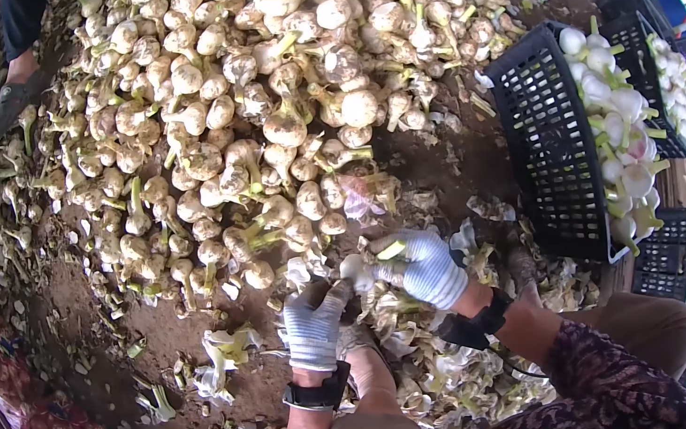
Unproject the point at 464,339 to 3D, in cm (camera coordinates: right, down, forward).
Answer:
(15.9, 16.3, 32.9)

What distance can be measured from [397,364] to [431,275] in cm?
27.8

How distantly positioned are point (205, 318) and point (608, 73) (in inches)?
32.88

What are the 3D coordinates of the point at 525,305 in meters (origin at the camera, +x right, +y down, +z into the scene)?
(0.214, 0.107, 0.277)

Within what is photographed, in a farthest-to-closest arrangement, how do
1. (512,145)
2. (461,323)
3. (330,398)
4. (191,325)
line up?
(512,145)
(191,325)
(461,323)
(330,398)

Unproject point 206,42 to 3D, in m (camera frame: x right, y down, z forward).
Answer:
(-0.205, -0.257, 0.341)

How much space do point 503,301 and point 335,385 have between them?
0.22 meters

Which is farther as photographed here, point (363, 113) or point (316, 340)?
point (363, 113)

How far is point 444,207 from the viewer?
1.729 feet

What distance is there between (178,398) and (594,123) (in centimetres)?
94.8

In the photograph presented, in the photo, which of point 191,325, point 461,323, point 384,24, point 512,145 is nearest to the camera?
point 461,323

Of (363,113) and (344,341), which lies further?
(344,341)

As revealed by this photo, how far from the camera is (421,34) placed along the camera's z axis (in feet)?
1.33

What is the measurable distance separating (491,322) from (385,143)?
1.152 ft

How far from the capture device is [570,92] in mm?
336

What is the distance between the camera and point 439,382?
43.4cm

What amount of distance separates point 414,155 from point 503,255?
0.28 meters

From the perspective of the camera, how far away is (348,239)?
1.669 feet

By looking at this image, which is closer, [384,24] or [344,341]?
[384,24]

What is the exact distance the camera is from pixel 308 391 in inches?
10.89

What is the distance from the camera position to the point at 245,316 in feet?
1.55

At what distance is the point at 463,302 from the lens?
0.30 meters

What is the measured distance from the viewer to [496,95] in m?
0.54
